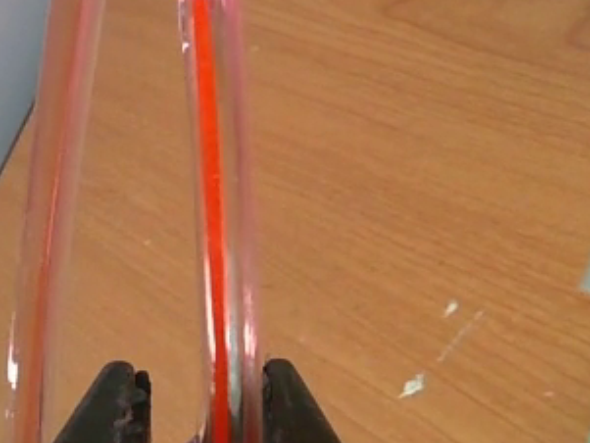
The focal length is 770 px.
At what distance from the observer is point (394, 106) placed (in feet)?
1.341

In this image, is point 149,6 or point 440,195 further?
point 149,6

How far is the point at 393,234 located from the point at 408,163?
0.037m

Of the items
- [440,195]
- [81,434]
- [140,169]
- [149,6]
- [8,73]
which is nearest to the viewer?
[81,434]

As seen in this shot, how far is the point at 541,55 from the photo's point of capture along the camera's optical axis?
1.204ft

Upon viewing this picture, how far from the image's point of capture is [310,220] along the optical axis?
16.64 inches

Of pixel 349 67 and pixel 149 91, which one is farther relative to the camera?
pixel 149 91

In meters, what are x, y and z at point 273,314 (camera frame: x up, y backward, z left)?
(-0.049, -0.419, 0.012)

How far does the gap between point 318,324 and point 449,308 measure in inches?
2.78

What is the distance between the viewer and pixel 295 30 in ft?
1.537

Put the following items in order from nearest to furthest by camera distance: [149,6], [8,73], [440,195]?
[440,195] < [149,6] < [8,73]

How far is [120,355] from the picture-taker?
48.1 centimetres

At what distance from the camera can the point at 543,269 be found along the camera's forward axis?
1.120 feet

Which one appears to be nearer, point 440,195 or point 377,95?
point 440,195

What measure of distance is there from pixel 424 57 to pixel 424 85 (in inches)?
0.63

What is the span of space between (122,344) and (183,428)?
7.6 centimetres

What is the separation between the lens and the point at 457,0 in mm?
402

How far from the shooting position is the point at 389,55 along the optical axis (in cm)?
42.0

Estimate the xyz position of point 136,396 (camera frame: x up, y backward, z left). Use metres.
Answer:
(-0.018, -0.082, 0.017)

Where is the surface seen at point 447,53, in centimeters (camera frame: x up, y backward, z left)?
(8.6, -39.8, -7.7)

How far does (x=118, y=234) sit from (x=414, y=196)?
22.0 centimetres

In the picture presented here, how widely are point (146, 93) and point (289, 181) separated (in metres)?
0.164

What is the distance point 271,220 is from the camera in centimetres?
43.9
